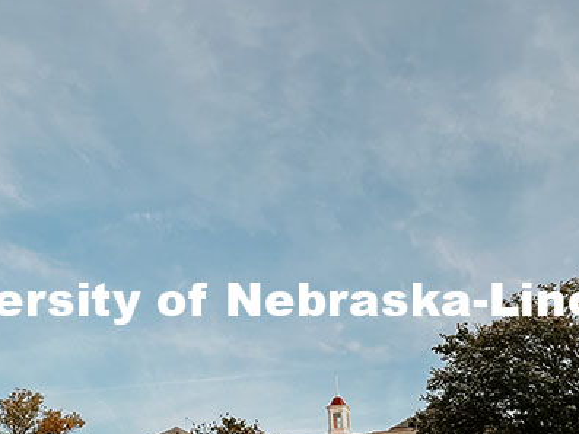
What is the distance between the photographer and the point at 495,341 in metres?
18.3

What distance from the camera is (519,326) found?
18268mm

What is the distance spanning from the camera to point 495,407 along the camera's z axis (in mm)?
17119

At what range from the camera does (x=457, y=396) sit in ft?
58.8

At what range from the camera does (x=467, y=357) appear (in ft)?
61.0

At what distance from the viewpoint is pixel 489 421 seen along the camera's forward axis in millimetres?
16984

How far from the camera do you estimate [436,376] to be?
61.4ft

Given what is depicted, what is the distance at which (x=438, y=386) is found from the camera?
61.3 ft

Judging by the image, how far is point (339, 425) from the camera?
44296mm
